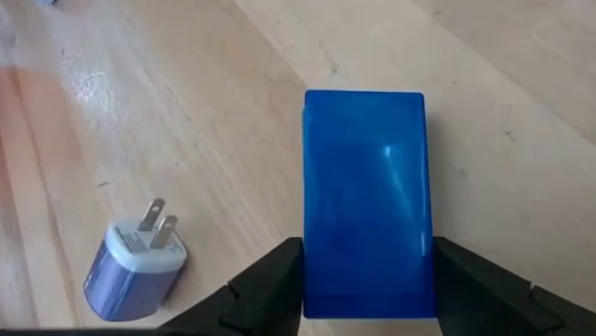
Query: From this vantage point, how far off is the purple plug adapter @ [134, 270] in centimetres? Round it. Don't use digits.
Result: sixteen centimetres
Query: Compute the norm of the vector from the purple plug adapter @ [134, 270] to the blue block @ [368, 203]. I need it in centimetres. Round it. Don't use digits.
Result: eleven centimetres
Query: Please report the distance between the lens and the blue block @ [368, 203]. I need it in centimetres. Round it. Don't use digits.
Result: ten centimetres
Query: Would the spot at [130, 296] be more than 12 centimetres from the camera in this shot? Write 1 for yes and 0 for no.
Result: 1
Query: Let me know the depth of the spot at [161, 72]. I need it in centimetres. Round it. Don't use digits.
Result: twenty-two centimetres
